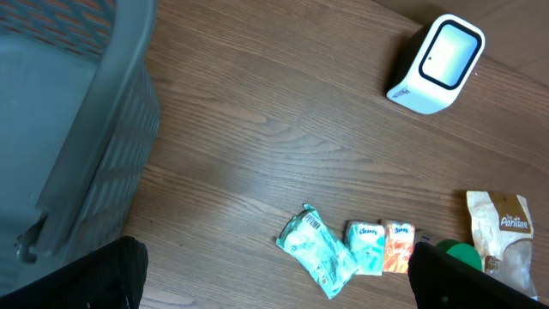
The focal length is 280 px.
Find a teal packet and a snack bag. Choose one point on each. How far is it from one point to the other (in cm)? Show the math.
Teal packet: pixel (307, 239), depth ≈ 40.7 cm
Snack bag: pixel (399, 231), depth ≈ 42.9 cm
Difference in the image plane ≈ 14.5 cm
Depth difference = 42.9 - 40.7 = 2.2 cm
Distance = sqrt(difference in the image plane^2 + depth difference^2) = sqrt(14.5^2 + 2.2^2) = 14.7 cm
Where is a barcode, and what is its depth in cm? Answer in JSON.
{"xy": [310, 219], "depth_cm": 41.0}
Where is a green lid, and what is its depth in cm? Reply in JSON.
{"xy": [458, 249], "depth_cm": 38.4}
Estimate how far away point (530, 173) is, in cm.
51.6
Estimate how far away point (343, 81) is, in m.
0.45
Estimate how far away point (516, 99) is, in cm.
51.7
